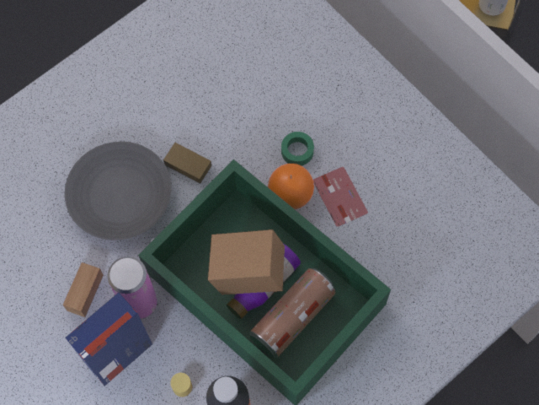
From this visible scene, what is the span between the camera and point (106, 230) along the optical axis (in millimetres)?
1541

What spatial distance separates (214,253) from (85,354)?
0.236 m

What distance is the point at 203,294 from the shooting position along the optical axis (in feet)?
4.967

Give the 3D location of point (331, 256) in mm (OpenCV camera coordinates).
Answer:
(89, 77, 1476)

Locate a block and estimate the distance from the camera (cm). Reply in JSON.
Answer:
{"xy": [82, 289], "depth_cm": 148.7}

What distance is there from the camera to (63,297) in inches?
59.76

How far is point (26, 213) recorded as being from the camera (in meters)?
1.569

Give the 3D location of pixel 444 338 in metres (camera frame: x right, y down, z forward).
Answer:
(0.252, 0.197, 1.487)

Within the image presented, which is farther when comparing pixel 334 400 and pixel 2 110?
pixel 2 110

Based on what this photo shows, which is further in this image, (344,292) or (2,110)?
(2,110)

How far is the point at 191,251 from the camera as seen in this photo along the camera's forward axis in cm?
153.9

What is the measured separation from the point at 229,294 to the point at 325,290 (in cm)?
14.7

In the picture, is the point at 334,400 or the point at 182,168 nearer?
the point at 334,400

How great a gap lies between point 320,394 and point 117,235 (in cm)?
37.9

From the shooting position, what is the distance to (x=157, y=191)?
1.569m

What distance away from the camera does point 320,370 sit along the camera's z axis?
4.628 feet

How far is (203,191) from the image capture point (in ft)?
4.912

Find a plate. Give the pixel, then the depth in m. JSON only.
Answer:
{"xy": [117, 191], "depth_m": 1.576}

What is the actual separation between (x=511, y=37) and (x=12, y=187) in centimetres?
140.2
